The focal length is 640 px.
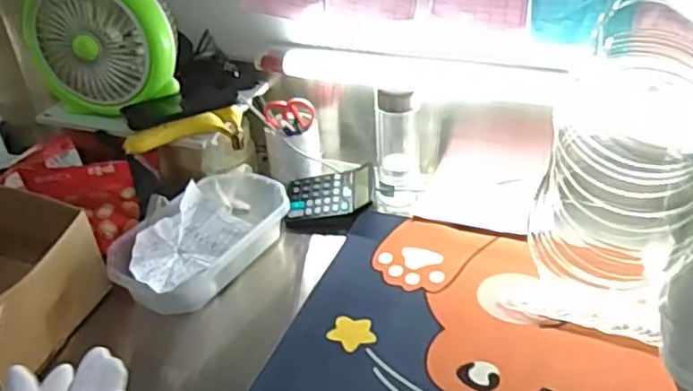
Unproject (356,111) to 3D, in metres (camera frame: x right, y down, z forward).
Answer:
(0.019, -0.151, 1.159)

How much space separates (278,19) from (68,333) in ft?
1.832

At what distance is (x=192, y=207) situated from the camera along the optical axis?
873mm

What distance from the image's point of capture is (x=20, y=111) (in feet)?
3.933

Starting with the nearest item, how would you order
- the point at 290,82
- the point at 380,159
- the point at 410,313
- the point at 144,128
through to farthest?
the point at 410,313, the point at 144,128, the point at 380,159, the point at 290,82

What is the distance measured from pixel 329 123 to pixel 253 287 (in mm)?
372

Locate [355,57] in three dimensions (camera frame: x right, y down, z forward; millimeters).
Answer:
(13, -216, 1005)

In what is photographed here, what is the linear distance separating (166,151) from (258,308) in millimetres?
342

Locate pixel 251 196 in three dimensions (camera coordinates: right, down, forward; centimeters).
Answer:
(-15.1, 0.2, 101.8)

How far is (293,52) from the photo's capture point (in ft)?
3.362

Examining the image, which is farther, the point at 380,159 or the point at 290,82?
the point at 290,82

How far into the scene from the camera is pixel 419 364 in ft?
2.428

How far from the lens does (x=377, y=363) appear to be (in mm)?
743

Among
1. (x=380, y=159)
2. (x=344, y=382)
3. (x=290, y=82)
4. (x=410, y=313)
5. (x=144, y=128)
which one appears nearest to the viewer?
(x=344, y=382)

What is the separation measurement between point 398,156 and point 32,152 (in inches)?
23.32

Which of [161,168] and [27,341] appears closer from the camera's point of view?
[27,341]

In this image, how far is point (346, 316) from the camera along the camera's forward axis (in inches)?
31.96

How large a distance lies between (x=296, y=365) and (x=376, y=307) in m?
0.136

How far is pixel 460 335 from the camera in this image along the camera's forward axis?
769mm

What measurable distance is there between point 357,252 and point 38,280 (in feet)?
1.351

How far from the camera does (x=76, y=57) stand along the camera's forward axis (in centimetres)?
95.3

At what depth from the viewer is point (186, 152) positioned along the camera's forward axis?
40.81 inches

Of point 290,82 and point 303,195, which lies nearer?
point 303,195
